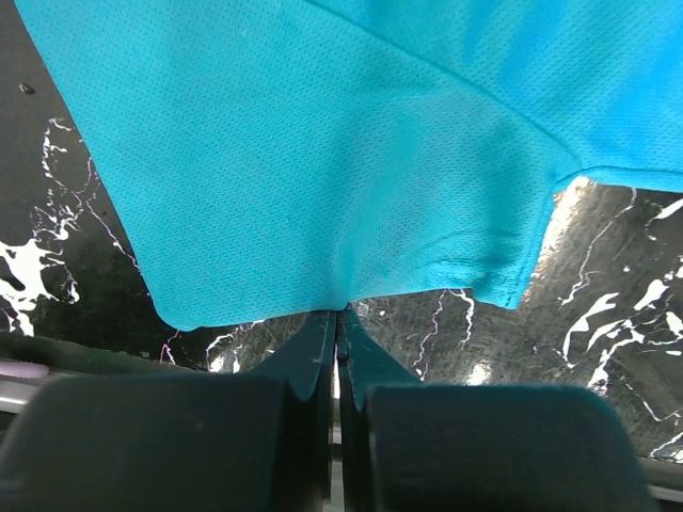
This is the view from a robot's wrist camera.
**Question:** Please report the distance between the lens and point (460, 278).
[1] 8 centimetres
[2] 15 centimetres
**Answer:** 2

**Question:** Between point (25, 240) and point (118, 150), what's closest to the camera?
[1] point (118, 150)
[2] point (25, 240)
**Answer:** 1

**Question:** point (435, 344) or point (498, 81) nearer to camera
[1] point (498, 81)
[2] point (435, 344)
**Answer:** 1

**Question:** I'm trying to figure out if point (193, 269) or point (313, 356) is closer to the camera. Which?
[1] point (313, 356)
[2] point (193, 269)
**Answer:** 1

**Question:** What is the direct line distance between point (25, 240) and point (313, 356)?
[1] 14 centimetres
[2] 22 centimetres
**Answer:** 1

